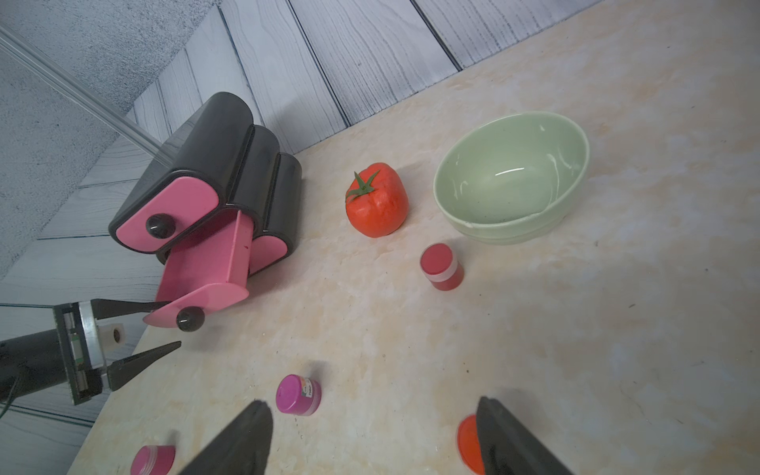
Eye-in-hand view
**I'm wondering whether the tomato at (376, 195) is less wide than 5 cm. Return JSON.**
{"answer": false}

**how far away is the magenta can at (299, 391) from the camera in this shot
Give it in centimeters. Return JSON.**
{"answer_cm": 25.2}

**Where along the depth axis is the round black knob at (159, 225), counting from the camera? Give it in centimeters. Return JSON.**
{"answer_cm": 33.2}

